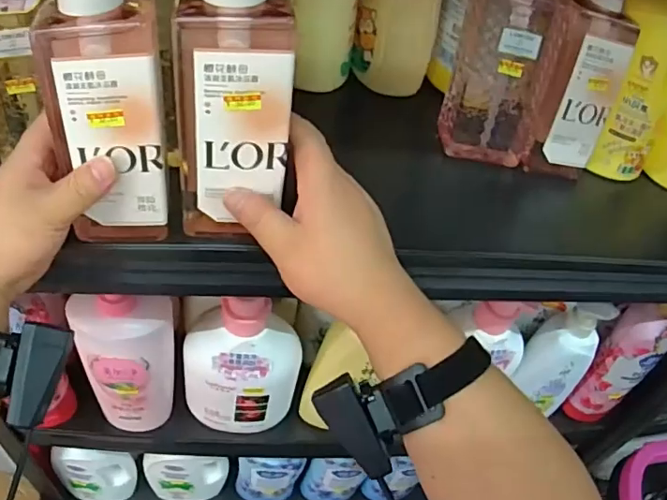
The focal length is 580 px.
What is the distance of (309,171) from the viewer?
1.207ft

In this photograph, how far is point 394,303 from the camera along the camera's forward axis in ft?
1.15

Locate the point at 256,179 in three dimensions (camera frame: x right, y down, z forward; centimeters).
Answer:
(-4.9, -4.5, 36.8)

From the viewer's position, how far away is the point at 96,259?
1.318 feet

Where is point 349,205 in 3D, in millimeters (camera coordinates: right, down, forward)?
(10, -28, 366)

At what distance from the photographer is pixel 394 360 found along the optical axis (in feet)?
1.12

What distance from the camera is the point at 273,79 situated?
318 millimetres

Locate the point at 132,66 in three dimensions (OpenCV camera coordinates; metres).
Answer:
(-0.106, -0.104, 0.294)

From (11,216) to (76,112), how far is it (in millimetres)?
75

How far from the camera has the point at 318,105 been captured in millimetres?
561

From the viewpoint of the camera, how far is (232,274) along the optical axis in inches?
16.90

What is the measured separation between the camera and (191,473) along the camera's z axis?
0.81 meters

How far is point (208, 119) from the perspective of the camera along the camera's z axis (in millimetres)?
330
